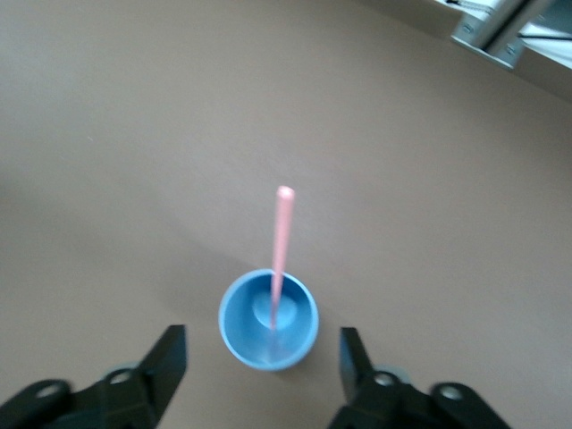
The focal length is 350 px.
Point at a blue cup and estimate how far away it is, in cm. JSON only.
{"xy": [235, 321], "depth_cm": 31.6}
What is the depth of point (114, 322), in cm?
38.0
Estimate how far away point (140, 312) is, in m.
0.381
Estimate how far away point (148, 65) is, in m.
0.429
